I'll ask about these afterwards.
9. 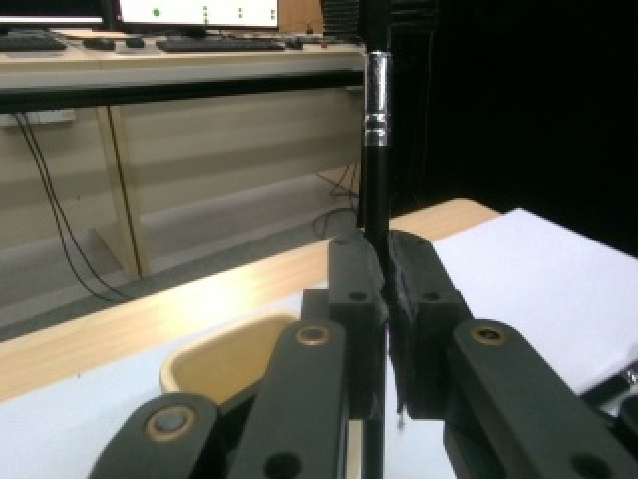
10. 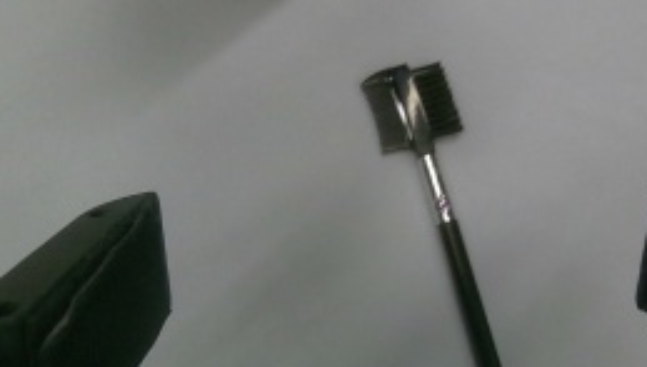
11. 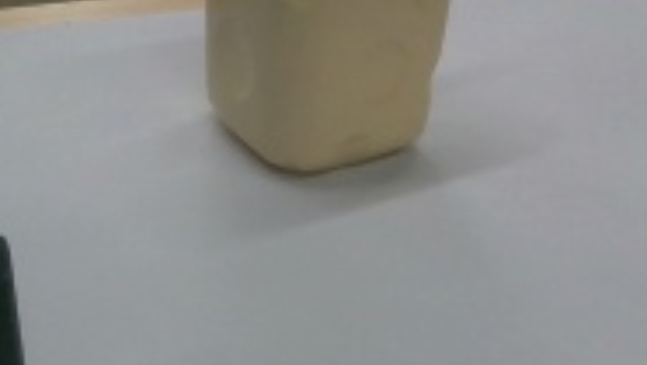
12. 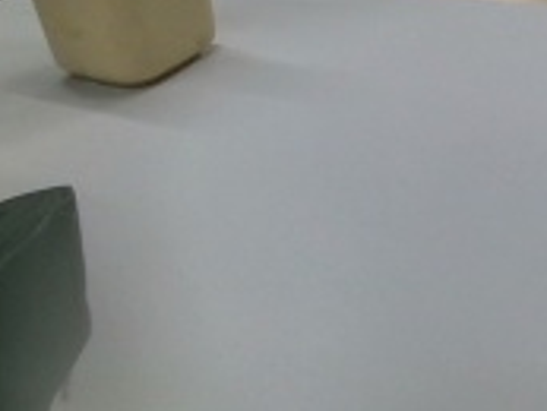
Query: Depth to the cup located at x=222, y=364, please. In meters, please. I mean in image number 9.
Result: Along the camera's viewing axis, the cup located at x=222, y=364 is 0.23 meters out.
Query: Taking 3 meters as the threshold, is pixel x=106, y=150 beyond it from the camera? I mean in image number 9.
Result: No.
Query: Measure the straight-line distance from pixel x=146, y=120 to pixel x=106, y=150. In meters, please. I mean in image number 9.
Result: Taking depth into account, pixel x=146, y=120 and pixel x=106, y=150 are 0.15 meters apart.
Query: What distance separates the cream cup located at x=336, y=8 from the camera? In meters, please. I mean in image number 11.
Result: The picture puts the cream cup located at x=336, y=8 at a depth of 0.27 meters.
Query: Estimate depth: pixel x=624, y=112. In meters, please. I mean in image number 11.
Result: The distance between the camera and pixel x=624, y=112 comes out to 0.40 meters.
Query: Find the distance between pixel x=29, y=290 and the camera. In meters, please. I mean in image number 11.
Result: The camera sees pixel x=29, y=290 at a depth of 0.24 meters.
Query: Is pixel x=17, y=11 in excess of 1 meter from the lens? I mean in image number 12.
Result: No.
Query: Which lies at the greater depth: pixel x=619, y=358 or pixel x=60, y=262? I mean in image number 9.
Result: Comparing pixel x=60, y=262 and pixel x=619, y=358, the more distant object is pixel x=60, y=262.
